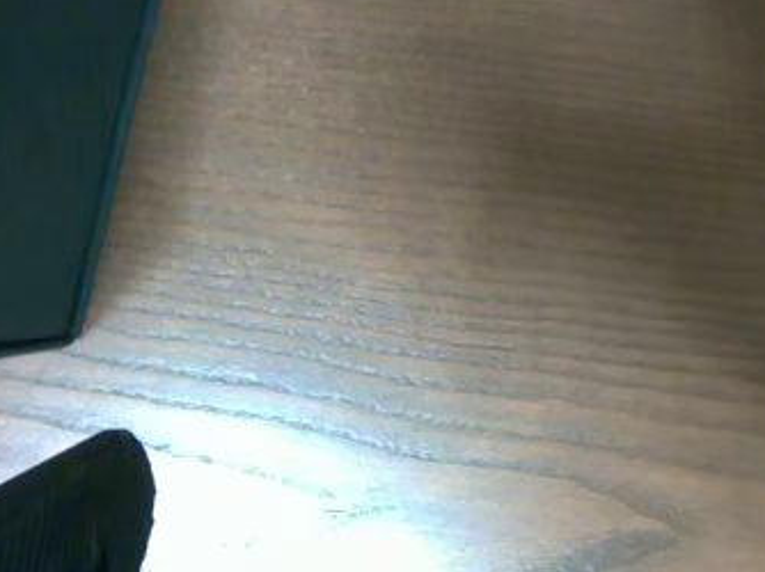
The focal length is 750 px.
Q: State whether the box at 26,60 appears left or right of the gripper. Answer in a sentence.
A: Relative to the end effector, the box at 26,60 falls on the left.
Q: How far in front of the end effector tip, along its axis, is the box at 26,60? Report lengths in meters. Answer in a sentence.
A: Only counting the approach direction, the box at 26,60 is forward of the fingertip plane by 0.097 m.
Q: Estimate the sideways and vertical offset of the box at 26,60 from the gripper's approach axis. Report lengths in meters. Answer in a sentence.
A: The gripper should go 0.109 m to the left and 0.033 m up.
